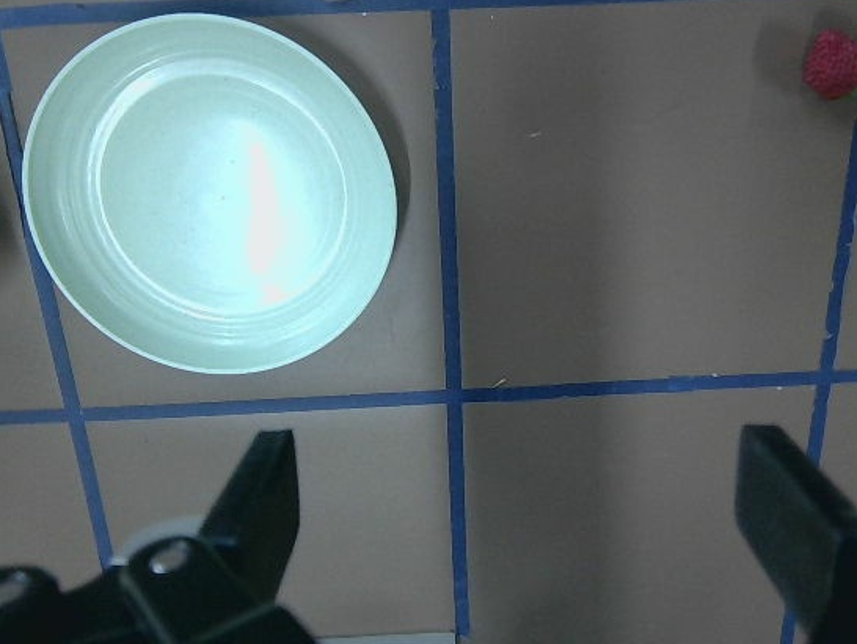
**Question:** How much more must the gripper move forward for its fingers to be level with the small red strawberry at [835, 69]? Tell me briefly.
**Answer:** The small red strawberry at [835, 69]: 25.4 cm.

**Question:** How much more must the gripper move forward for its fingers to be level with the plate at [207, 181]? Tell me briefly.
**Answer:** The plate at [207, 181]: 26.3 cm.

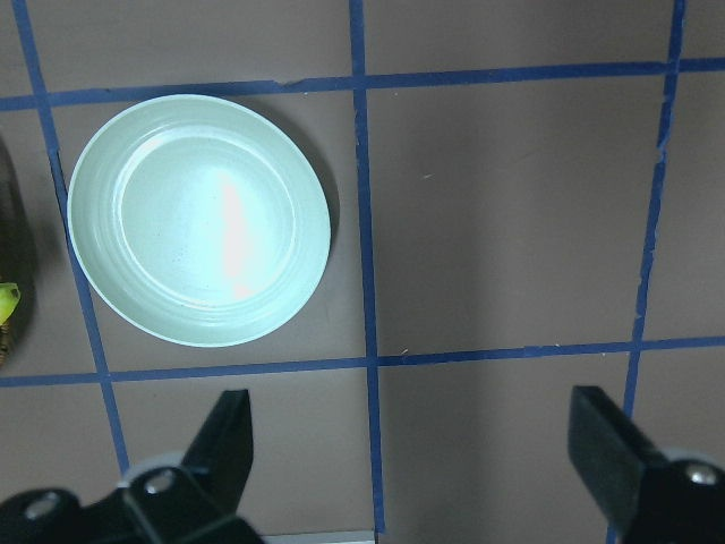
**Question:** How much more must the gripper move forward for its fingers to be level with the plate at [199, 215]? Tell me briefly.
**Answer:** The plate at [199, 215]: 27.4 cm.

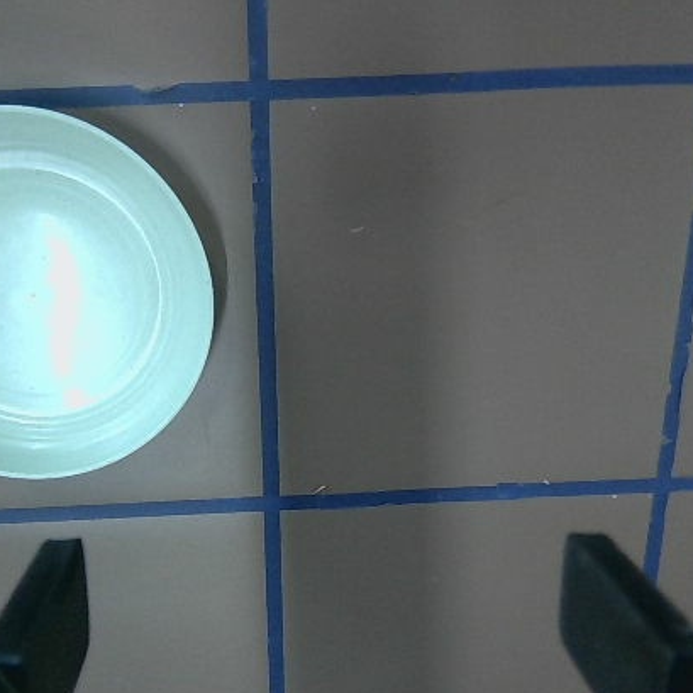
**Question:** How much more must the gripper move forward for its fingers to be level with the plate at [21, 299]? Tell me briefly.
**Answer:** The plate at [21, 299]: 28.0 cm.

